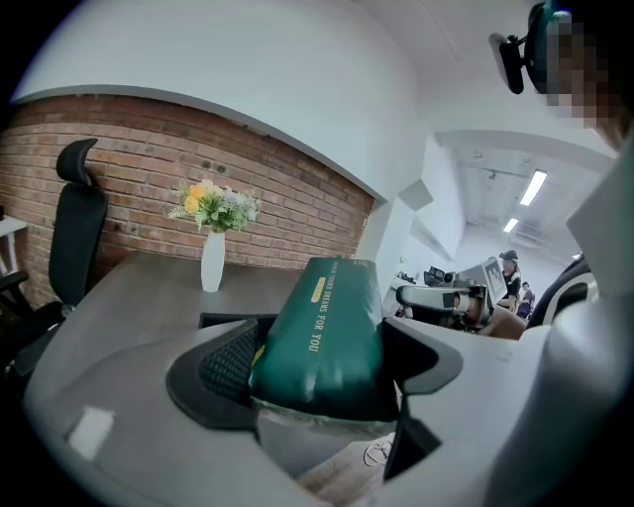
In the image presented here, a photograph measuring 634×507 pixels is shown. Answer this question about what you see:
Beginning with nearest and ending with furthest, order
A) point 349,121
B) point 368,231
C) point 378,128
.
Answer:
1. point 349,121
2. point 378,128
3. point 368,231

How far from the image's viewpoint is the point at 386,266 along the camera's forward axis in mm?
1192

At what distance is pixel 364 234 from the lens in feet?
3.841

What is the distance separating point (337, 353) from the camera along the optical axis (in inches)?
2.70

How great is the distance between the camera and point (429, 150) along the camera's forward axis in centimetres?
82.1

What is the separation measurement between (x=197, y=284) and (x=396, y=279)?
176.4 cm

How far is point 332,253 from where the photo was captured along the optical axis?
1071 mm

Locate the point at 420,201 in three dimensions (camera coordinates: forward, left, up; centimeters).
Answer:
(107.4, -84.9, 42.0)

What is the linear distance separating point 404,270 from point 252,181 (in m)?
2.127

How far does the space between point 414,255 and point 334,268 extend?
2385 mm

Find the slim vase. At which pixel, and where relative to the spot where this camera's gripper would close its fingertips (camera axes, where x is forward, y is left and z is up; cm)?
(213, 262), offset (31.5, 34.9, 1.7)

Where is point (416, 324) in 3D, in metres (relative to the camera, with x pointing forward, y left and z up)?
(0.071, -0.056, -0.042)

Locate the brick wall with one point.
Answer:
(128, 159)

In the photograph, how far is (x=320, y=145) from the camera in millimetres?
629

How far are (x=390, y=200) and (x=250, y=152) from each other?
96.2 centimetres

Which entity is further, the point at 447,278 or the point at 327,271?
the point at 447,278

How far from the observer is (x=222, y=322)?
0.260m

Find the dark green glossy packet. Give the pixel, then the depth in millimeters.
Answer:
(323, 337), 78 millimeters

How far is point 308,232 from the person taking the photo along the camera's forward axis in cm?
90.6
